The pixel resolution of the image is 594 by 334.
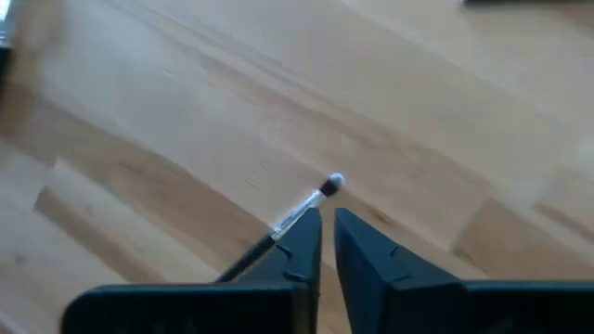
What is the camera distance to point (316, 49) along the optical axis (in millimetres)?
170

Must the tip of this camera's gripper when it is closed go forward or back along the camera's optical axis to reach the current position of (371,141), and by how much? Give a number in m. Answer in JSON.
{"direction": "forward", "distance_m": 0.057}

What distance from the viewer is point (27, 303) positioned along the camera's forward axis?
0.21 meters

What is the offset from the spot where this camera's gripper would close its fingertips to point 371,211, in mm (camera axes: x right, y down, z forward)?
(28, 5, 58)

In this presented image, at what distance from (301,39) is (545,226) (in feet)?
0.54

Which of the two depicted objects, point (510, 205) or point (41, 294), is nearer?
point (510, 205)

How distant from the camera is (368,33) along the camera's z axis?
0.539ft

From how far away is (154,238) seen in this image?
7.52 inches

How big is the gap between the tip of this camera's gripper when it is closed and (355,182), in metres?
0.06

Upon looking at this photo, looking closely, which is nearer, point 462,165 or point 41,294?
point 462,165

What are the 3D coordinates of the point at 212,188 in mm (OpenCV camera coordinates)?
(-55, 12, 183)

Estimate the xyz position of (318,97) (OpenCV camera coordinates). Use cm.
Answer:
(0.9, -4.0, 17.0)

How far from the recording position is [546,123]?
0.497 feet

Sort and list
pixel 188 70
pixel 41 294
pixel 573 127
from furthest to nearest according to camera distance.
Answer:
pixel 41 294
pixel 188 70
pixel 573 127

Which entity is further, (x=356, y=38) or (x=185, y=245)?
(x=185, y=245)

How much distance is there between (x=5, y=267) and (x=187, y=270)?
0.464 feet

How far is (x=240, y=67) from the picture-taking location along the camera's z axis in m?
0.18

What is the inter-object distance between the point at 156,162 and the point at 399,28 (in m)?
0.16

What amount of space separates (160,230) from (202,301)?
0.579 feet

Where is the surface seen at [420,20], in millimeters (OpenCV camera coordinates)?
(63, -79, 160)

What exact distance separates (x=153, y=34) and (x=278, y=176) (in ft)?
0.39

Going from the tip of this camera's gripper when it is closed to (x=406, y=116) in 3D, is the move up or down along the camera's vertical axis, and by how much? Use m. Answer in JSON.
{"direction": "up", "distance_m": 0.047}

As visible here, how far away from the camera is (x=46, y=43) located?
201 millimetres

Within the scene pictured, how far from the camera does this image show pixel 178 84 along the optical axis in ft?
0.61

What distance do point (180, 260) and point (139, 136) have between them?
8.2cm

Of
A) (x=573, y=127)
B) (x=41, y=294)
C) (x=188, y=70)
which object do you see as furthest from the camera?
(x=41, y=294)

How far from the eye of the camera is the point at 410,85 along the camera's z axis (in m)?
0.16
